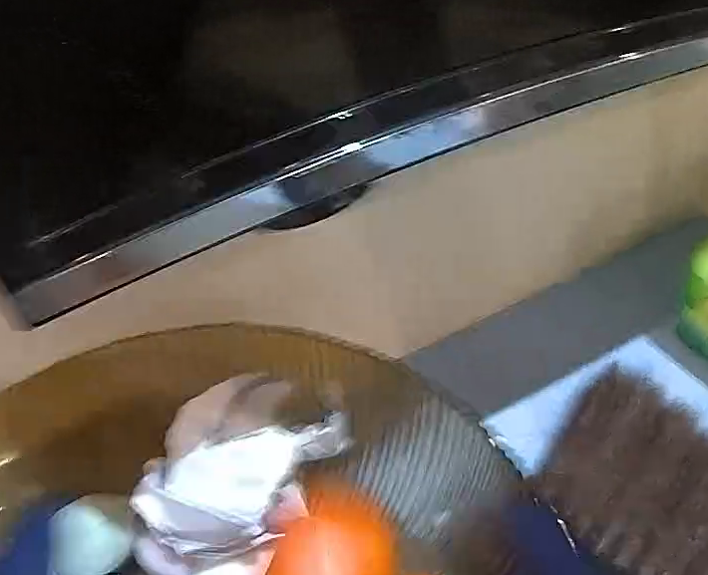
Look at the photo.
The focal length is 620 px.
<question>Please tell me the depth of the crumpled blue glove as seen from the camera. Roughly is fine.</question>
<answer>Crumpled blue glove not visible.</answer>
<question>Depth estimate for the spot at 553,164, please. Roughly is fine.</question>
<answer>~32cm.</answer>
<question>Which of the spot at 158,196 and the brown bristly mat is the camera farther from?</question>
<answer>The brown bristly mat.</answer>
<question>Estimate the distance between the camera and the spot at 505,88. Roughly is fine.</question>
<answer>~19cm.</answer>
